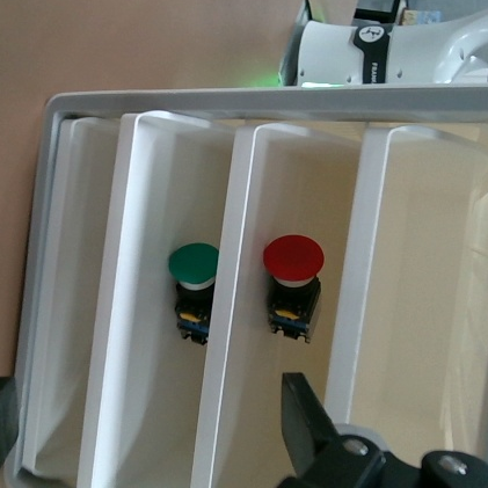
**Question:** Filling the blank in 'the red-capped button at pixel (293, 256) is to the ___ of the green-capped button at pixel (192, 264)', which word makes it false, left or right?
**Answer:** Left

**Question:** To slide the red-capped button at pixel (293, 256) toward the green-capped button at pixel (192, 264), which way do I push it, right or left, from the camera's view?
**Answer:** Left

